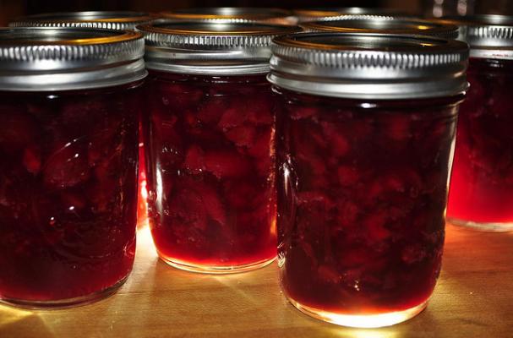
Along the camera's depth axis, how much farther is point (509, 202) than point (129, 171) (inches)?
3.0 inches.
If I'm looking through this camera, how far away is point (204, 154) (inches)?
17.0 inches.
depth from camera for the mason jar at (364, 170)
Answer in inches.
15.2 inches.
